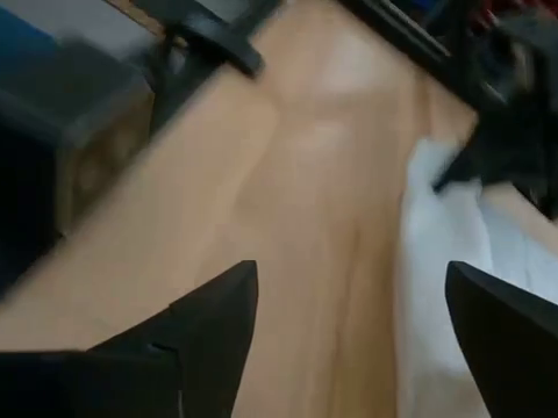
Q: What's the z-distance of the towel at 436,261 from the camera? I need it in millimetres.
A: around 224 millimetres
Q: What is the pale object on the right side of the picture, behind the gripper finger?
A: White cloth-like material
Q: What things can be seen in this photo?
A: Two black gripper fingers, a light wooden surface, a white cloth-like item, and some dark blurry equipment.
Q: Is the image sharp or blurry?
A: Blurry
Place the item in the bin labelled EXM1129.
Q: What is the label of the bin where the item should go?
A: EXM1129
